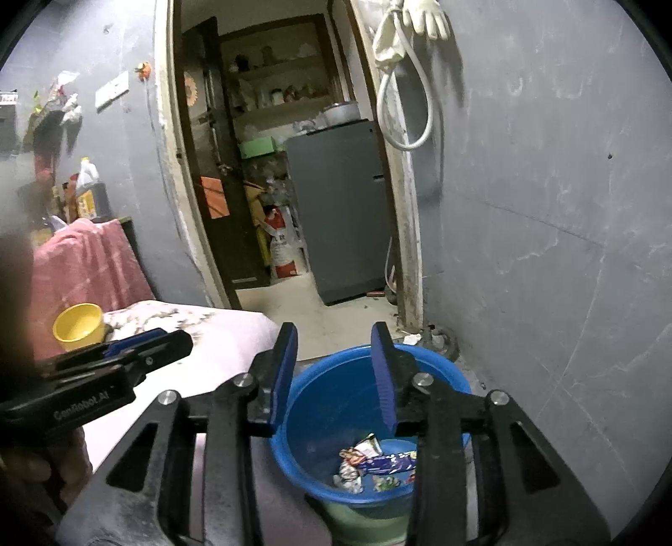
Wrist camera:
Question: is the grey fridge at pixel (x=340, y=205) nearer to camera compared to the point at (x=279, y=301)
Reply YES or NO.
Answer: YES

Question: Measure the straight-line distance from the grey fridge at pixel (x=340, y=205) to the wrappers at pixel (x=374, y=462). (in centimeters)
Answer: 100.6cm

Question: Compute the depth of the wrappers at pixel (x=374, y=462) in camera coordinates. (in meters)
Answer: 0.404m

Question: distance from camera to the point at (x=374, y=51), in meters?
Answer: 0.501m

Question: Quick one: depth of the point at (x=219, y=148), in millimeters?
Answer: 1374mm

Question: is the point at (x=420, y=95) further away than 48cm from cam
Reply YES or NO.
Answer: YES

